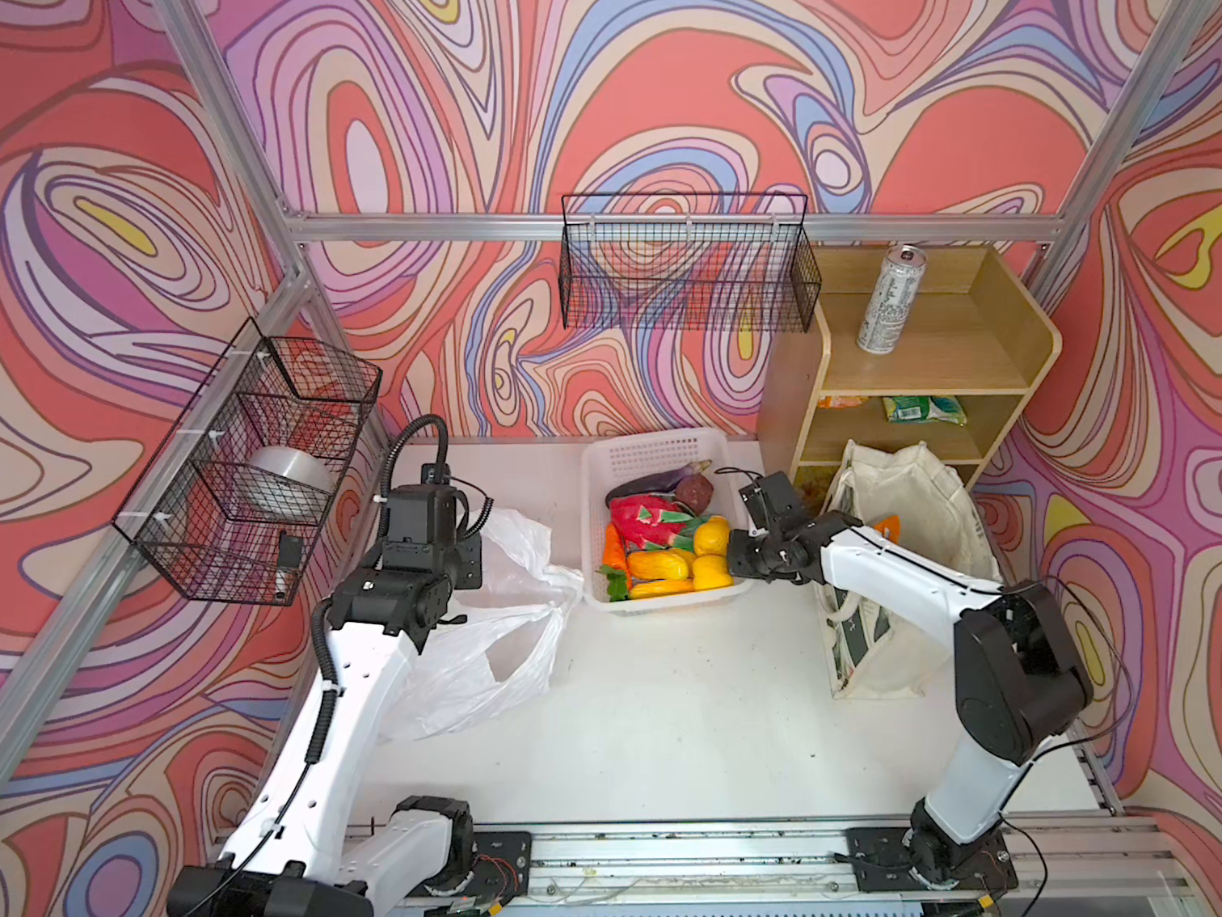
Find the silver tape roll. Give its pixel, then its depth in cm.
(297, 463), 74.9 cm
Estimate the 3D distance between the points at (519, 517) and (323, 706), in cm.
42.0
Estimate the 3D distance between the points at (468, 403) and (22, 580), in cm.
75.2
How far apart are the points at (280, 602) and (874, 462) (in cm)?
81.9
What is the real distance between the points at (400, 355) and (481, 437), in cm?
23.3
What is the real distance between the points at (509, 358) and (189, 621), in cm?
65.6
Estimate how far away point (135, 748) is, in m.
0.654
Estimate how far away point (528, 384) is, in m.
1.183
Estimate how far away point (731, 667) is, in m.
0.920
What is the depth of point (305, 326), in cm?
100.3
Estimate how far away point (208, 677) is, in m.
0.768
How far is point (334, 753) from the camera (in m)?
0.429
